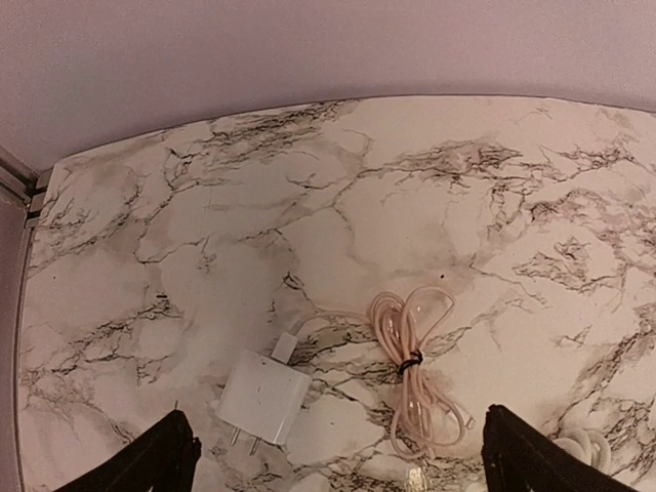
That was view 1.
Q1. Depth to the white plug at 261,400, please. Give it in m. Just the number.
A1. 0.167

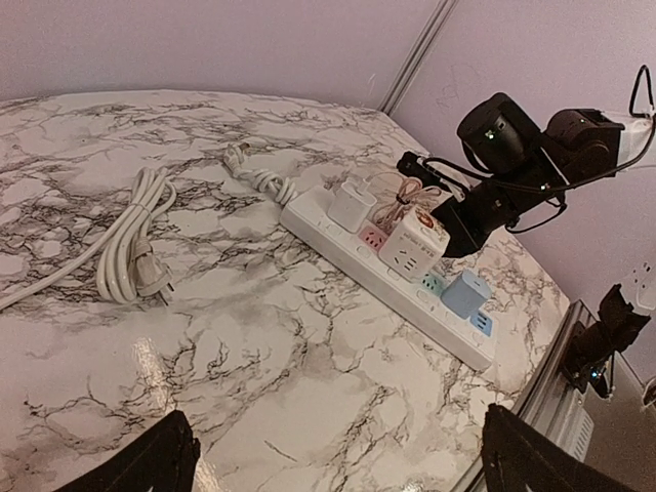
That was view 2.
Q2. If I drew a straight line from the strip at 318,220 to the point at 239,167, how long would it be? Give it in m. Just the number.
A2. 0.142

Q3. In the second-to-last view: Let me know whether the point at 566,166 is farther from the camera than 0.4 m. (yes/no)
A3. no

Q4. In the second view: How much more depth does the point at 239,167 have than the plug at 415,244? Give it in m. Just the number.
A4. 0.073

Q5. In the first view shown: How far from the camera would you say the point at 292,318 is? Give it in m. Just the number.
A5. 0.208

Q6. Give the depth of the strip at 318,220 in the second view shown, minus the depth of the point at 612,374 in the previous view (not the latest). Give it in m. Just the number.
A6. 0.215

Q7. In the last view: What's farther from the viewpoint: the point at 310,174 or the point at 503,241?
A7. point at 503,241

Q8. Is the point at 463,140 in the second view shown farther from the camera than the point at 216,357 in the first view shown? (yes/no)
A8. yes

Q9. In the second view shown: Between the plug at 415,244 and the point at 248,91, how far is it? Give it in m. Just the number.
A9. 0.504

